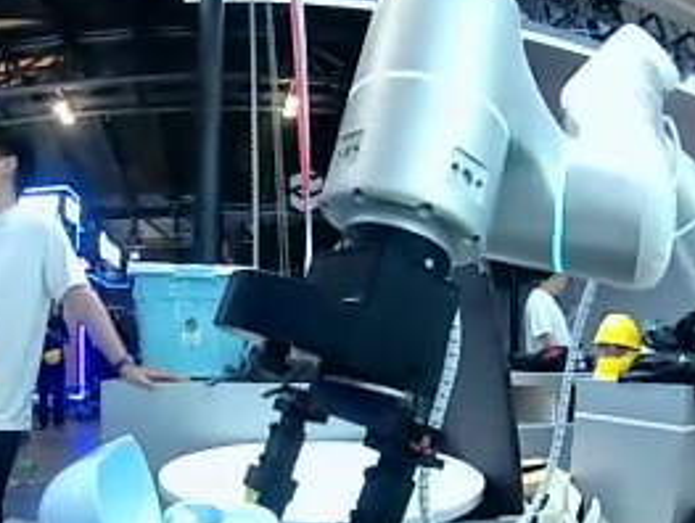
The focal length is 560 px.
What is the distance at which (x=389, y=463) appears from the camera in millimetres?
237

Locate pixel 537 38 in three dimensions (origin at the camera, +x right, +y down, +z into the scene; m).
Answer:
(1.380, -1.581, 3.528)

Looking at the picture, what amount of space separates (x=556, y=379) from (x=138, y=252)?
4.459 metres

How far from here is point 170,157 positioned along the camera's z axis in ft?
18.879

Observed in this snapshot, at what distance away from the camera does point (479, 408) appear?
109.8 cm

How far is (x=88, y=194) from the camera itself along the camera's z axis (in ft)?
18.288

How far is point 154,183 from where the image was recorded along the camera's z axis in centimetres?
571.1

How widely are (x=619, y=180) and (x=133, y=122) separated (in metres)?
6.046

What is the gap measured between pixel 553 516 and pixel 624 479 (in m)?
0.756

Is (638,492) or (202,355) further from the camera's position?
(638,492)

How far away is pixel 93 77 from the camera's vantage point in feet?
15.885

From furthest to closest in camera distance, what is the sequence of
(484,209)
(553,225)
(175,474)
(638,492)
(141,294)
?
1. (638,492)
2. (141,294)
3. (175,474)
4. (553,225)
5. (484,209)

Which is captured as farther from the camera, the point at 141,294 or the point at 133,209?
the point at 133,209

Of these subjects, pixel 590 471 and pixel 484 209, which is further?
pixel 590 471

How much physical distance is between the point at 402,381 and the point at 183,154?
5927mm

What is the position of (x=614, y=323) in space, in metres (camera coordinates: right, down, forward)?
(1.106, 0.195, 2.095)

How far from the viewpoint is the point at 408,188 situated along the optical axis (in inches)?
10.71

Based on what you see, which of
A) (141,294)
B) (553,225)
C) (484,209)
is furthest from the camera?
(141,294)

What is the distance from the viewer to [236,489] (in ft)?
2.957

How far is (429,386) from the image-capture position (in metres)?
0.270

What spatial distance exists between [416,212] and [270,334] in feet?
0.313

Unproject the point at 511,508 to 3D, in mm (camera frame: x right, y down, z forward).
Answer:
(323, 431, 929)

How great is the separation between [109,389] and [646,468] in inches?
71.47
